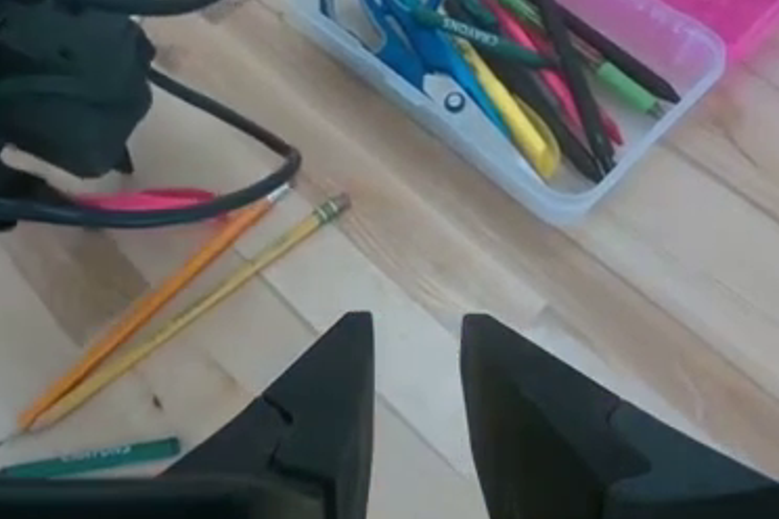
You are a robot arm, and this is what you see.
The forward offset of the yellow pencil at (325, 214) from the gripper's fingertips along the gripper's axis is 241 millimetres.
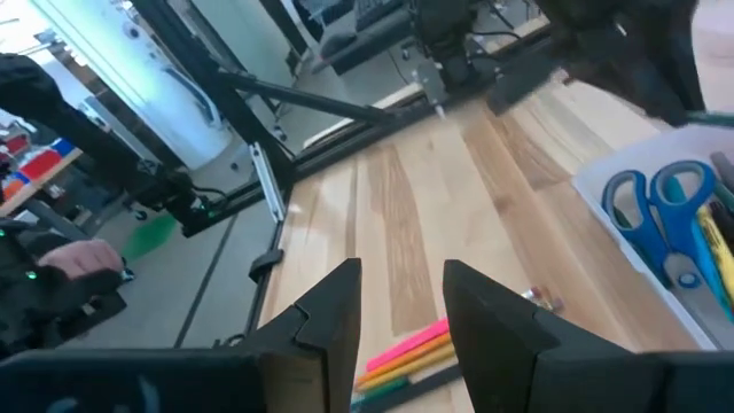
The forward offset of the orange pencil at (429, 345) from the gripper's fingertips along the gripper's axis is 165 millimetres.
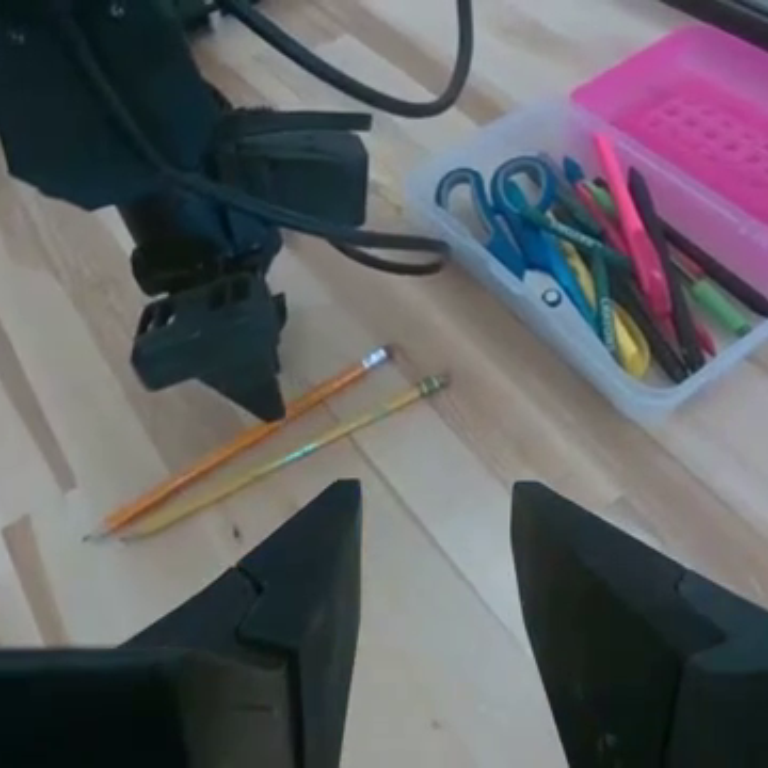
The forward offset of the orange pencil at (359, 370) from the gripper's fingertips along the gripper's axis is 275 millimetres.
